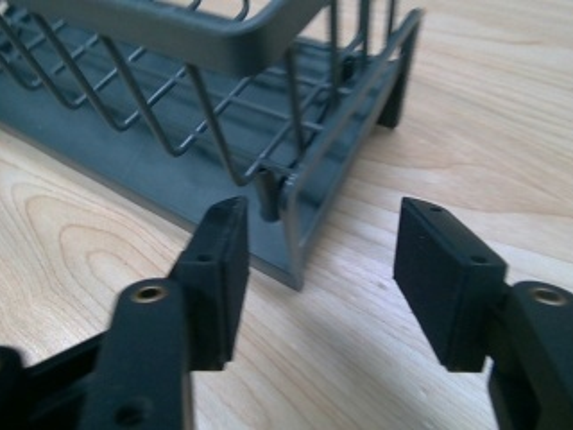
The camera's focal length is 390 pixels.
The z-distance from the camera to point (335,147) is 14 cm.
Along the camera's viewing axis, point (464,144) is 18 cm out.
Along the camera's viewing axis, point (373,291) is 14 cm out.
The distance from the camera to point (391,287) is 14 cm.
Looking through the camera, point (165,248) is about 16 cm away.
